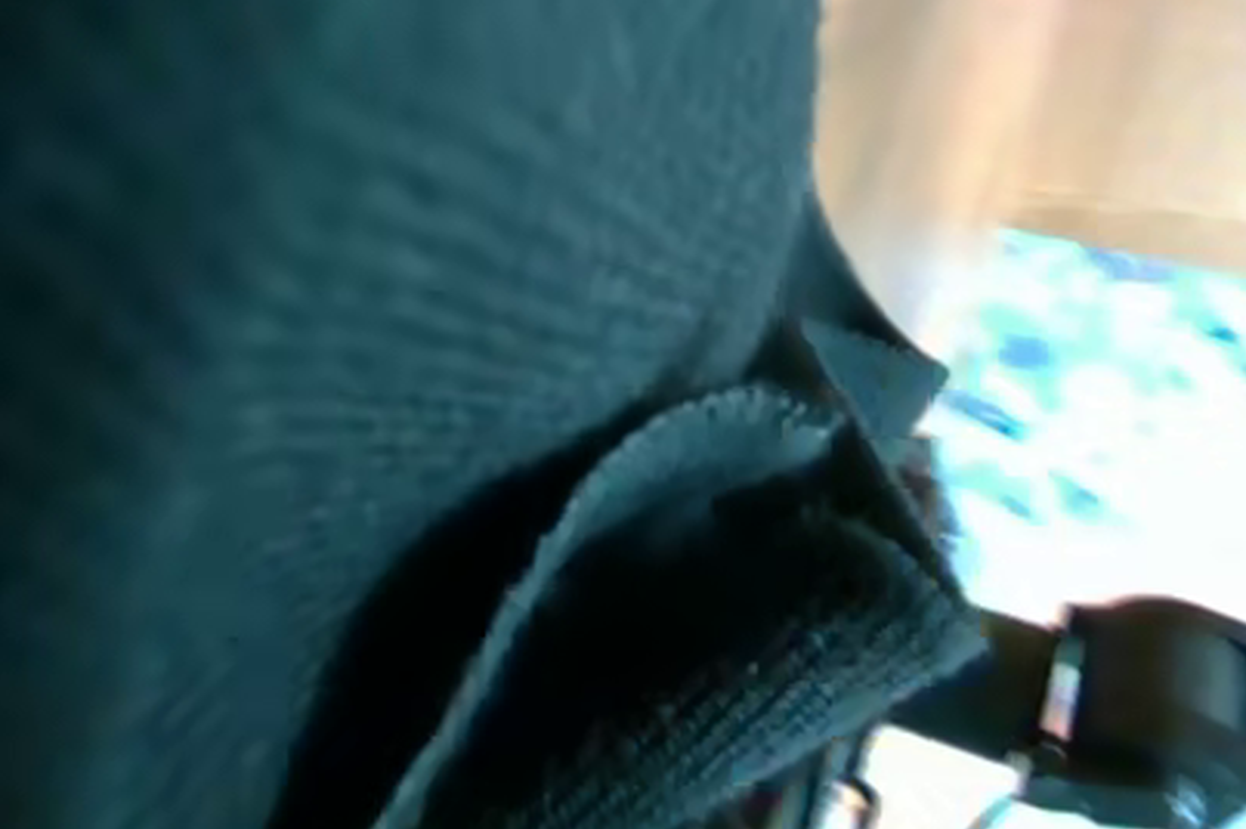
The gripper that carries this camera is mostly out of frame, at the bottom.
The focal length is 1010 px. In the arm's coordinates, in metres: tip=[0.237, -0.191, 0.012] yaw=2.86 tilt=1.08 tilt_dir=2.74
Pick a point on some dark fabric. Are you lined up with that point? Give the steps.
Dark fabric: pixel (190, 233)
Spot straight below the gripper: (303, 682)
Error right in the image ≈ -0.023 m
Error up in the image ≈ 0.063 m
Image right, in the arm's axes = (cos(yaw), sin(yaw)) = (cos(2.86), sin(2.86)) = (-0.961, 0.278)
Image up, in the arm's axes = (-sin(yaw), cos(yaw)) = (-0.278, -0.961)
Move = error right · image right + error up · image up = -0.023 · (-0.961, 0.278) + 0.063 · (-0.278, -0.961) = (0.005, -0.067) m
New position = tip + move = (0.237, -0.191) + (0.005, -0.067) = (0.242, -0.258) m
Distance to move = √(0.005² + (-0.067)²) = 0.067 m
Lined up (within 0.02 m)? 0.067 ≥ 0.02, so no
